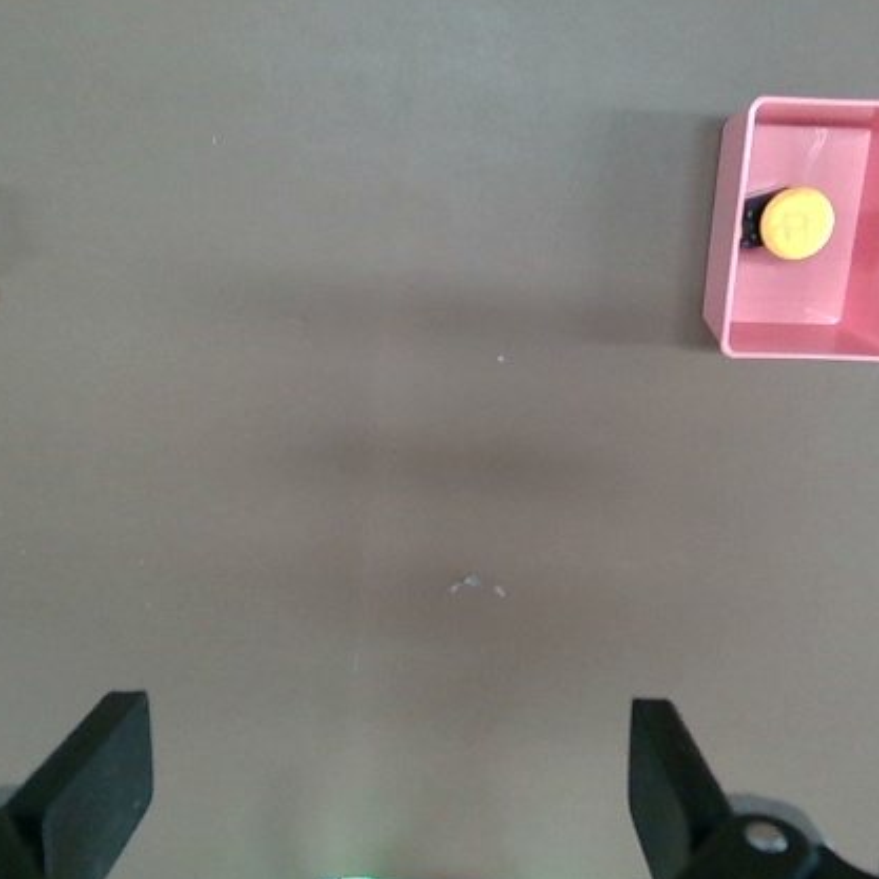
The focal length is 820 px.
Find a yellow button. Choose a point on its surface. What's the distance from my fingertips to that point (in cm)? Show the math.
Where the fingertips would meet: pixel (398, 717), depth: about 16.4 cm
Yellow button: pixel (799, 218), depth: about 44.3 cm
Ahead = object depth - fingertip depth = 44.3 - 16.4 = 27.9 cm
Right of the fingertips: about 20.0 cm
Down from the fingertips: about -17.0 cm
Distance = sqrt(ahead^2 + right^2 + down^2) = sqrt(27.9^2 + 20.0^2 + (-17.0)^2) = 38.3 cm
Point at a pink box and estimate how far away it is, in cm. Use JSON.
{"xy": [842, 302], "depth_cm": 53.6}
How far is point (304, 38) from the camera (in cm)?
49.3
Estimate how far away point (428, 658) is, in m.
0.624
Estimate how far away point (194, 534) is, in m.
0.596
